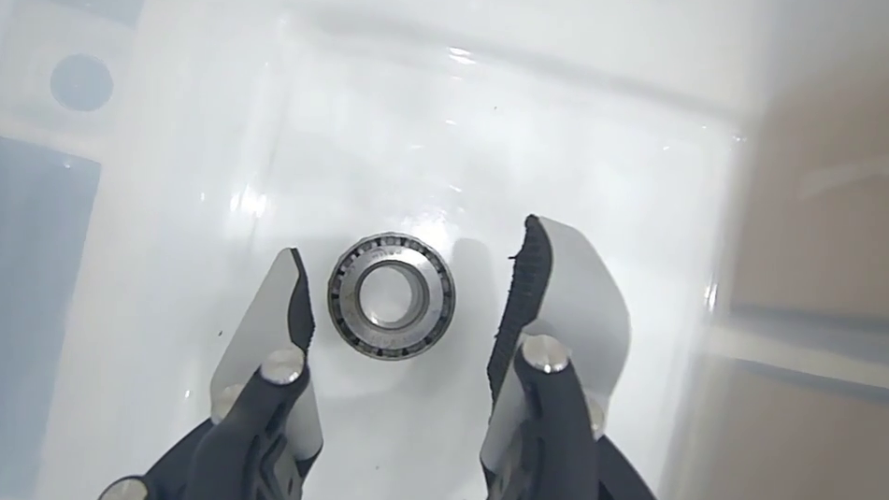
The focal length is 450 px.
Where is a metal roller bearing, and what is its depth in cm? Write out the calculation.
Pixel: (392, 296)
Opposite edges: (328, 296), (454, 296)
Size in the image = 454 − 328 = 126 px
Physical size ≈ 3.8 cm
Distance = focal length × physical size / size in the image = 450 × 3.8 / 126 = 13.6 cm
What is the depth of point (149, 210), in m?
0.144
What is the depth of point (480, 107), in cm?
15.1
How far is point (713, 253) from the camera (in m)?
0.154
